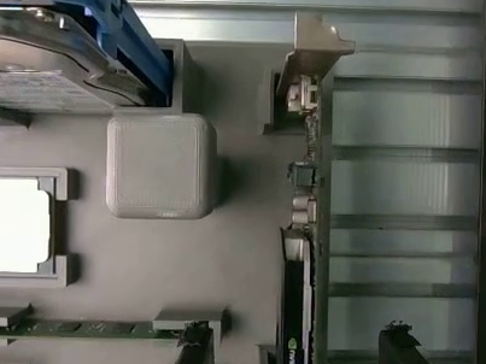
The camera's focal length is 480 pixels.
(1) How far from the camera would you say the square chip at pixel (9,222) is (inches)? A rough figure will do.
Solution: 10
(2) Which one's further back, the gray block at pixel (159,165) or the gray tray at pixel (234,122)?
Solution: gray tray
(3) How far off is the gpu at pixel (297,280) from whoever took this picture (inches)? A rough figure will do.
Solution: 8
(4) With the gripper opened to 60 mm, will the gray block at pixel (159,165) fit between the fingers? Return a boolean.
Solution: true
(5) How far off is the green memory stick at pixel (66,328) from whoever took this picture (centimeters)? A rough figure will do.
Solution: 25
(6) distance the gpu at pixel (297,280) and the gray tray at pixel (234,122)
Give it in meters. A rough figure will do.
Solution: 0.11
